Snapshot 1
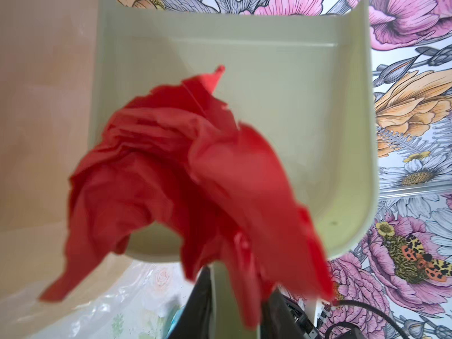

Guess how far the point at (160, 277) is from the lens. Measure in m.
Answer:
About 0.454 metres from the camera.
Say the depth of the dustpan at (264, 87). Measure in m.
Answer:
The dustpan at (264, 87) sits about 0.101 metres away.
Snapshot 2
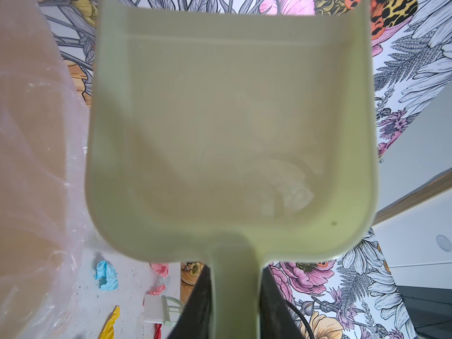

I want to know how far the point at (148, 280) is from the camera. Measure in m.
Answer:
Around 0.657 metres.
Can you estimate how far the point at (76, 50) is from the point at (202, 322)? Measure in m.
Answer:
Approximately 0.401 metres.
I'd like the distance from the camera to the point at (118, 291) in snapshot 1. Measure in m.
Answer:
0.374 metres or so.
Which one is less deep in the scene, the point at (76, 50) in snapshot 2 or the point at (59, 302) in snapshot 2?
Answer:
The point at (59, 302) in snapshot 2 is closest.
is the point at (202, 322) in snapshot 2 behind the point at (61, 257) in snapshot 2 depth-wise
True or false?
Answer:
False
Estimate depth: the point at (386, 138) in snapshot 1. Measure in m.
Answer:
0.525 metres.
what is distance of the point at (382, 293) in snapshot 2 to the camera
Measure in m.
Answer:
That's 0.796 metres.
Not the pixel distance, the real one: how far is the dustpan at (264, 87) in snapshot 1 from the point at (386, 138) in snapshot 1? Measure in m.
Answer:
Approximately 0.617 metres.
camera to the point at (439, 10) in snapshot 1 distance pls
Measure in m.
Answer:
It's 0.263 metres away.
